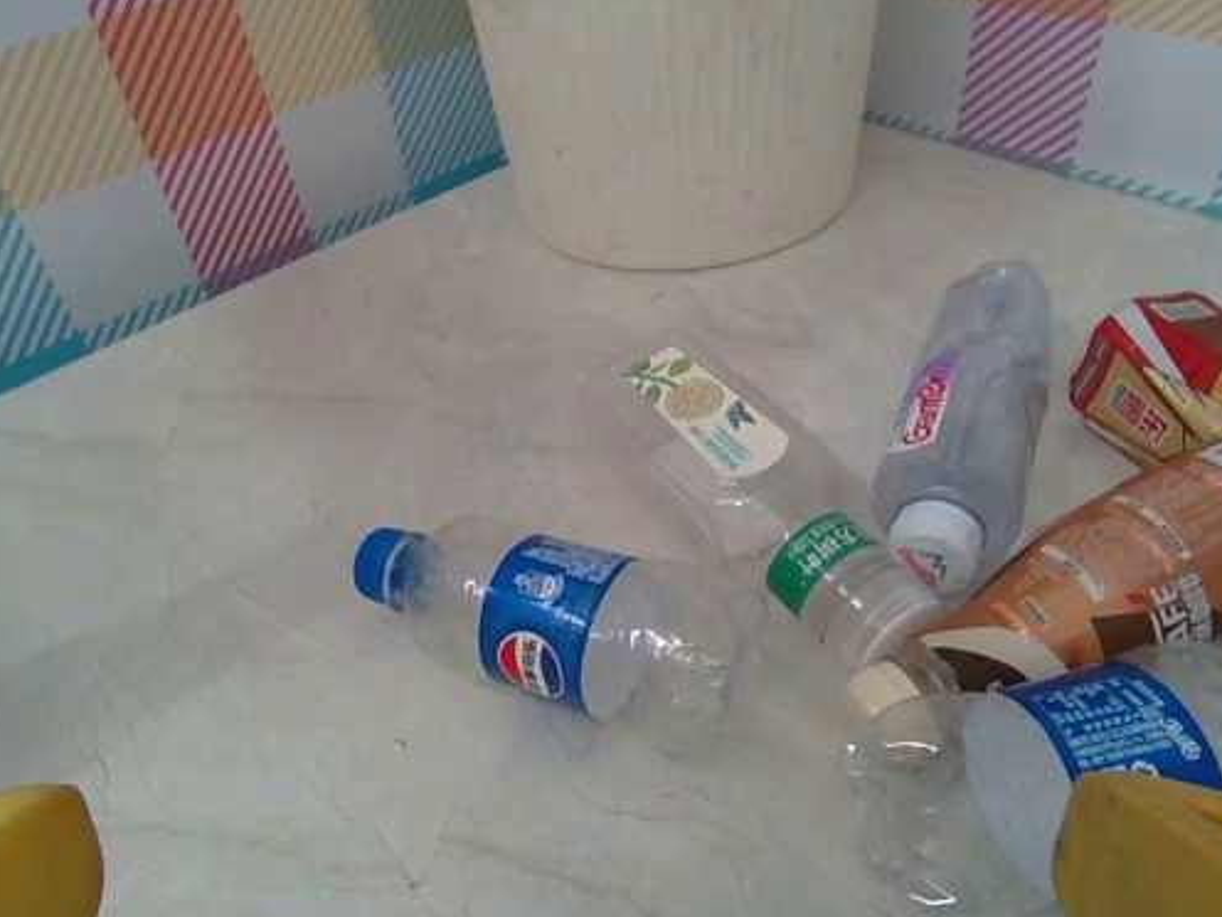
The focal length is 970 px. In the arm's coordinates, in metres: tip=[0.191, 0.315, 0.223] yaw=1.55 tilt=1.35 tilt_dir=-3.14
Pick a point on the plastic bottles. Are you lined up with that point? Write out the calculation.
Plastic bottles: pixel (560, 627)
Spot straight below the gripper: below the image
Offset right in the image ≈ -0.020 m
Offset up in the image ≈ 0.163 m
Image right, in the arm's axes = (cos(yaw), sin(yaw)) = (cos(1.55), sin(1.55)) = (0.021, 1.000)
Image up, in the arm's axes = (-sin(yaw), cos(yaw)) = (-1.000, 0.021)
Move = offset right × image right + offset up × image up = -0.020 × (0.021, 1.000) + 0.163 × (-1.000, 0.021) = (-0.163, -0.017) m
Target = tip + move = (0.191, 0.315) + (-0.163, -0.017) = (0.028, 0.298) m
Distance to move = √((-0.163)² + (-0.017)²) = 0.164 m
Lined up (within 0.02 m)? 0.164 ≥ 0.02, so no
